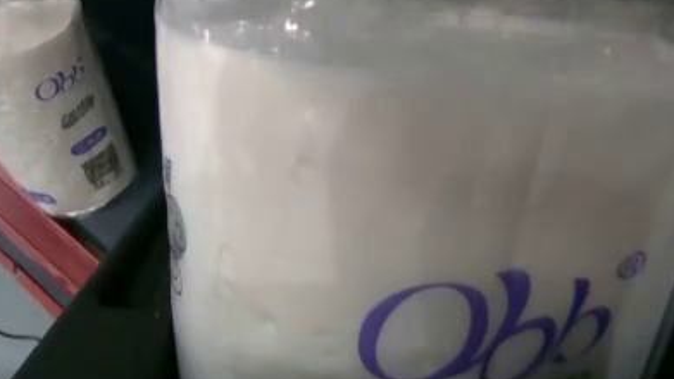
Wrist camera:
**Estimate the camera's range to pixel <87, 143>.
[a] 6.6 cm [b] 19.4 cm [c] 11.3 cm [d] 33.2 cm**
[d] 33.2 cm

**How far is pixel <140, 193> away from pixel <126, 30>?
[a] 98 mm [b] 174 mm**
[b] 174 mm

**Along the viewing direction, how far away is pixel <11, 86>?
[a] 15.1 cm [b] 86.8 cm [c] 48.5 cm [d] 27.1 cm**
[d] 27.1 cm

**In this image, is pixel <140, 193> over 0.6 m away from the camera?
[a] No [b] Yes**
[a] No

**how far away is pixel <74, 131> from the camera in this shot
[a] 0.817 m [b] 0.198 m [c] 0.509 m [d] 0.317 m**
[d] 0.317 m

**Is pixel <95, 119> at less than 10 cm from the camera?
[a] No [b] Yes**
[a] No

